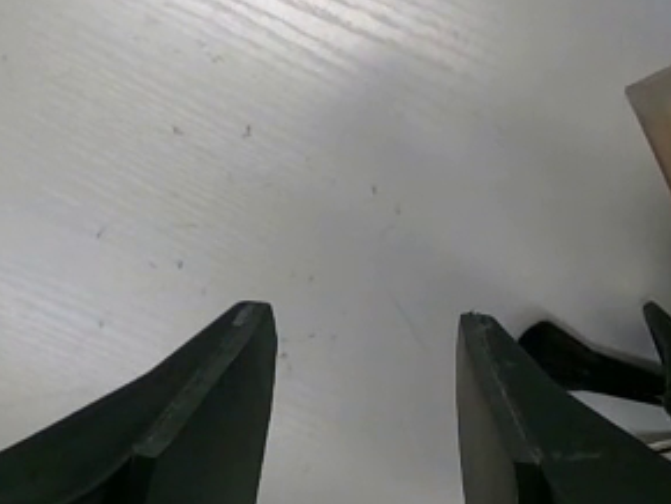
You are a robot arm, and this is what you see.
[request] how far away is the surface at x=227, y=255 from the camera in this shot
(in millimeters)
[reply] From the viewpoint of this photo, the surface at x=227, y=255 is 351 millimeters away.
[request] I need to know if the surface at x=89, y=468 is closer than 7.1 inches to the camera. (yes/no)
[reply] Yes
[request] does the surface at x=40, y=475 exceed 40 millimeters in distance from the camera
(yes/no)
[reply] Yes
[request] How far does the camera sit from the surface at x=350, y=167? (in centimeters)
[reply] The depth of the surface at x=350, y=167 is 34.2 centimeters.
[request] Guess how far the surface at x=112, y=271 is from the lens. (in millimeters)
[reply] Seen from the camera, the surface at x=112, y=271 lies at a depth of 354 millimeters.
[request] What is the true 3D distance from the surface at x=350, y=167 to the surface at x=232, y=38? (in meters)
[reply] The distance from the surface at x=350, y=167 to the surface at x=232, y=38 is 0.064 meters.
